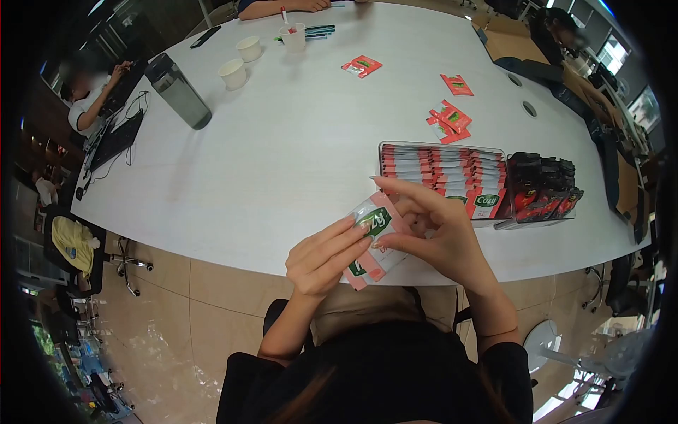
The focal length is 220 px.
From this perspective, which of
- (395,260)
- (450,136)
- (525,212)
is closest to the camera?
(395,260)

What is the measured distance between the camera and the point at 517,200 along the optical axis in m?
0.264

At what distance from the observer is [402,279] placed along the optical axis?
287 mm

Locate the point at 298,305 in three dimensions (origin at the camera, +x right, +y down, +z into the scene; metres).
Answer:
(-0.063, 0.133, 0.279)

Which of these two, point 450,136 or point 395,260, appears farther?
point 450,136

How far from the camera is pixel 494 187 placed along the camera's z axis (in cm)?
26.5

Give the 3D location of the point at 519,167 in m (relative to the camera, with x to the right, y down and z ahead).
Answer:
(0.260, -0.065, 0.237)

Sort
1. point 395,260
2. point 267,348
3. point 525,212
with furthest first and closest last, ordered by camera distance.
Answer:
point 267,348 → point 525,212 → point 395,260

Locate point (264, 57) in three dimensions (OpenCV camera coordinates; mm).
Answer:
(-220, -427, 462)

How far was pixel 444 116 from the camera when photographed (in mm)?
364

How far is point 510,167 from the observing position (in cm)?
25.1

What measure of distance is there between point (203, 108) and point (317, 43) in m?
0.349

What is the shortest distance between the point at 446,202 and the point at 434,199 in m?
0.012

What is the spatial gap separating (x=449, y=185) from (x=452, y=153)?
1.83 inches

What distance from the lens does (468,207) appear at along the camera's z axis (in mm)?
285

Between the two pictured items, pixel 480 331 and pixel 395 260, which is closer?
pixel 395 260

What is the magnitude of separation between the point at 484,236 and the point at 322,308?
1.283ft

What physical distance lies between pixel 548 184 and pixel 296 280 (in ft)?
1.356

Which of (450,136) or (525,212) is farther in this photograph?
(450,136)

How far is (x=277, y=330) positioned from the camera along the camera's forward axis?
302 millimetres

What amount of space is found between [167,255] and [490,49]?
6.374 ft

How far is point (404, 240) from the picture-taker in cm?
19.9

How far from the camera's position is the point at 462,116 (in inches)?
14.21
